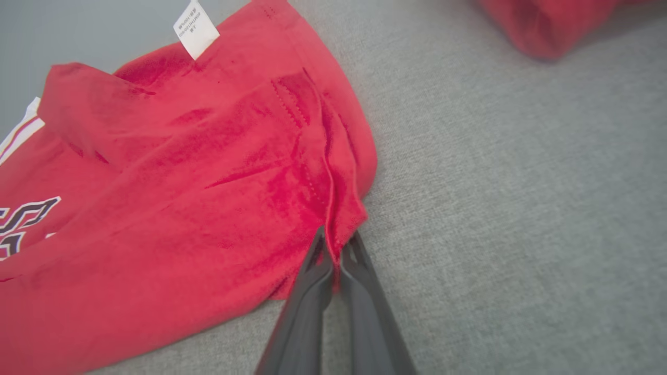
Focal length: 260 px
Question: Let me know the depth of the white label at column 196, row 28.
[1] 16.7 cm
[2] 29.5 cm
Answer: [1]

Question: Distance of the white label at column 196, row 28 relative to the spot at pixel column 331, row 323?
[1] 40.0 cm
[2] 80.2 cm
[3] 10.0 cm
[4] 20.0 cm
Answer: [4]

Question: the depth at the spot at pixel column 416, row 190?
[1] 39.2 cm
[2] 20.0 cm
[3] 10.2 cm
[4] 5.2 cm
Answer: [3]

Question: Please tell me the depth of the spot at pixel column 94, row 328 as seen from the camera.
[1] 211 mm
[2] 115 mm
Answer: [2]

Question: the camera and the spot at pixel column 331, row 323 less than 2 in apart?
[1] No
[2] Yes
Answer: [1]

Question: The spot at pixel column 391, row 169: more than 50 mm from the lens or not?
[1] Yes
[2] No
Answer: [1]

